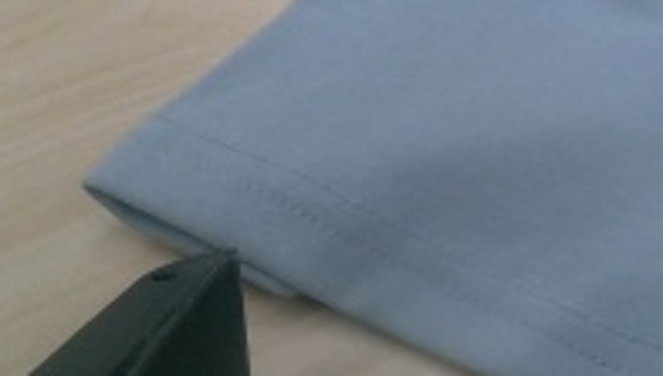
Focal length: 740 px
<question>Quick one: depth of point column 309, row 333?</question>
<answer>In camera coordinates, point column 309, row 333 has a depth of 126 millimeters.</answer>
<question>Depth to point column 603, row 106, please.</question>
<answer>The estimated depth of point column 603, row 106 from the camera is 145 millimeters.</answer>
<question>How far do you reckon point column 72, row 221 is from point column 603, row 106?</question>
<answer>As the crow flies, point column 72, row 221 to point column 603, row 106 is 105 millimeters.</answer>
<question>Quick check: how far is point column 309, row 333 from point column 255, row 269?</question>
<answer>Going straight from point column 309, row 333 to point column 255, row 269 covers 15 millimeters.</answer>
